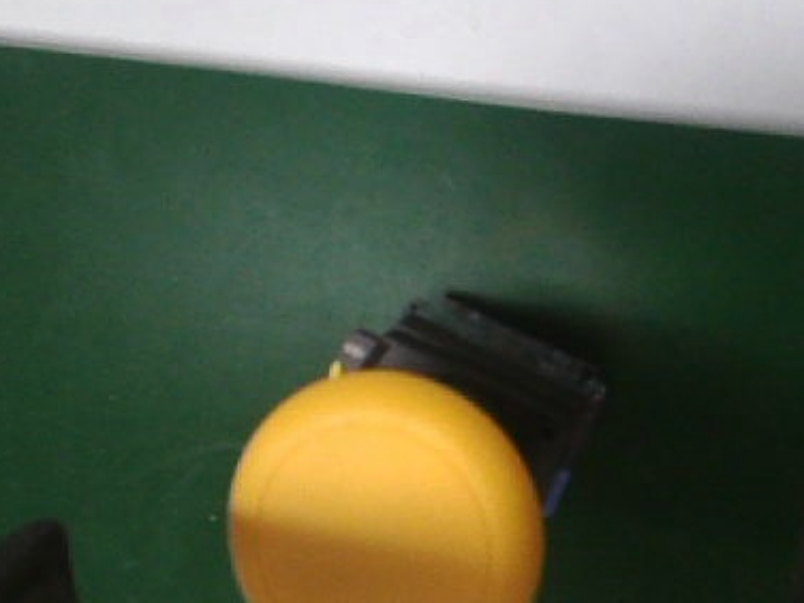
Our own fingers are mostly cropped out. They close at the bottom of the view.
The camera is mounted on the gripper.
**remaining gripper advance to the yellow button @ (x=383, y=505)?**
11 mm in the pointing direction.

